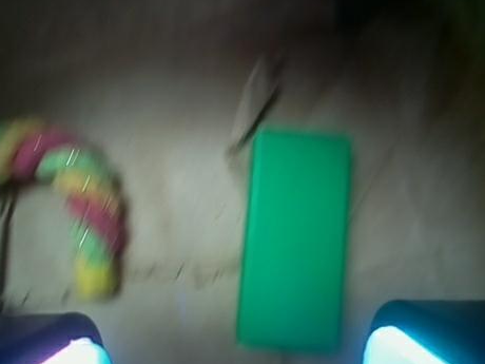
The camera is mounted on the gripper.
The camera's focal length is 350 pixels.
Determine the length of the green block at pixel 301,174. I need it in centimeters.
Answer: 6.2 centimeters.
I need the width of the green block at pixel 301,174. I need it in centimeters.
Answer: 2.8 centimeters.
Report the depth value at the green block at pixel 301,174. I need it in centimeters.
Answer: 10.1 centimeters.
